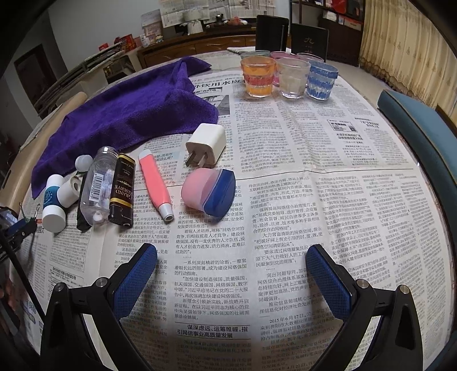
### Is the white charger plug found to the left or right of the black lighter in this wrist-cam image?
right

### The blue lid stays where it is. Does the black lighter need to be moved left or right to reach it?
right

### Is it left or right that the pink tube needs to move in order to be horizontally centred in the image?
right

